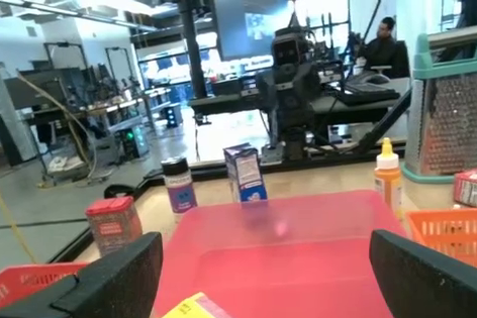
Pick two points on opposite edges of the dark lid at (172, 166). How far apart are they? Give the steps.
Actual span ~ 4.6 cm
Edge pixels: (162, 169), (187, 163)
Apparent span = sqrt((187 - 162)**2 + (169 - 163)**2) = 26 px
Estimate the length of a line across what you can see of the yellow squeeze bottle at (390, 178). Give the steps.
Actual span ~ 3.2 cm
Edge pixels: (375, 178), (400, 178)
Apparent span = 400 - 375 = 25 px
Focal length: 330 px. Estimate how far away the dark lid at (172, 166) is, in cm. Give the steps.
Distance = focal length * actual span / apparent span = 330 * 4.6 / 26 = 58.4 cm
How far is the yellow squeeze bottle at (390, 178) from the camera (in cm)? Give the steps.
Distance = focal length * actual span / apparent span = 330 * 3.2 / 25 = 42.2 cm
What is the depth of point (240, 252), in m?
0.46
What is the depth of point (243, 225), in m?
0.46
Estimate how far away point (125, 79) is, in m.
5.03
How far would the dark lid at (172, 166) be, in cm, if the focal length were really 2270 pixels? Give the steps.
Distance = focal length * actual span / apparent span = 2270 * 4.6 / 26 = 401.6 cm
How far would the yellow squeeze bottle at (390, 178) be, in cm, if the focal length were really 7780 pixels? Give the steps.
Distance = focal length * actual span / apparent span = 7780 * 3.2 / 25 = 995.8 cm
